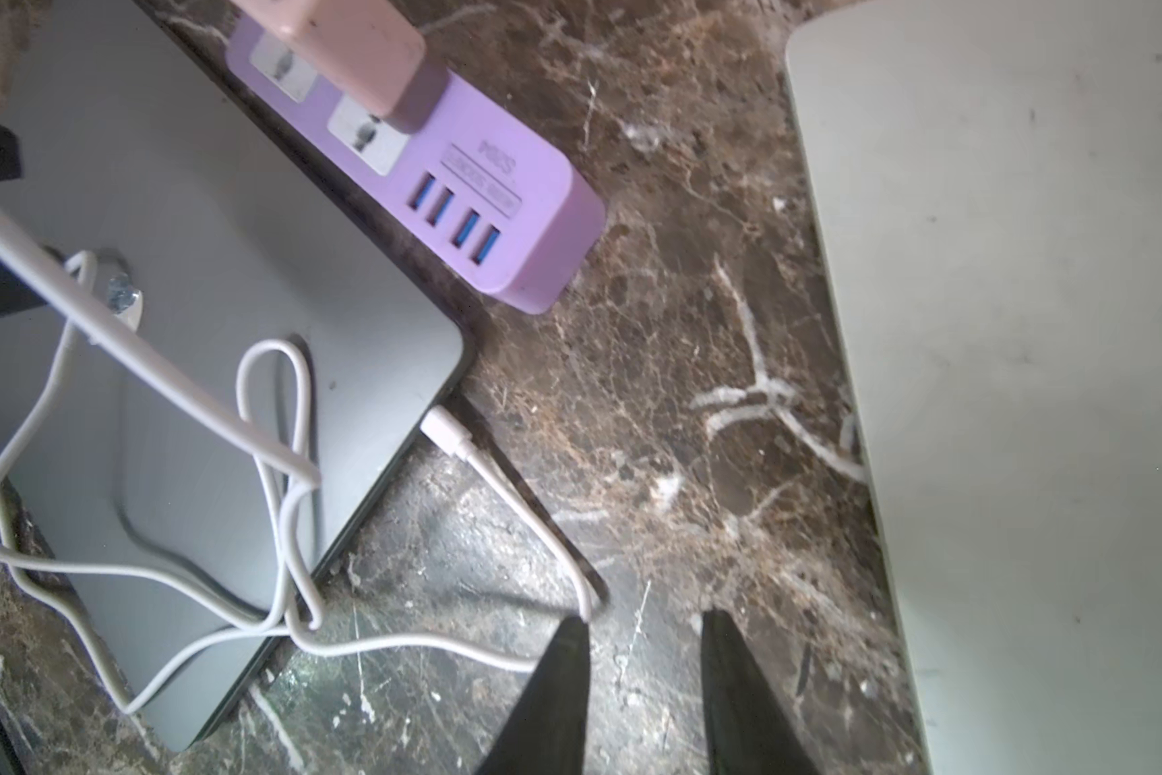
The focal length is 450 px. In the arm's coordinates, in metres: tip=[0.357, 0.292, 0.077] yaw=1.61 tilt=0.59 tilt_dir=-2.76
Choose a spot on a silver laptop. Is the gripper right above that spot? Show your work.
Silver laptop: at (1084, 328)
Spot straight below the gripper: (686, 553)
Offset right in the picture ≈ 0.109 m
Offset up in the picture ≈ 0.066 m
Picture right, in the arm's axes = (cos(yaw), sin(yaw)) = (cos(1.61), sin(1.61)) = (-0.039, 0.999)
Picture up, in the arm's axes = (-sin(yaw), cos(yaw)) = (-0.999, -0.039)
Move = offset right × picture right + offset up × picture up = 0.109 × (-0.039, 0.999) + 0.066 × (-0.999, -0.039) = (-0.070, 0.106) m
Target = tip + move = (0.357, 0.292) + (-0.070, 0.106) = (0.287, 0.398) m
Distance to move = √((-0.070)² + 0.106²) = 0.127 m
Lined up (within 0.02 m)? 0.127 ≥ 0.02, so no
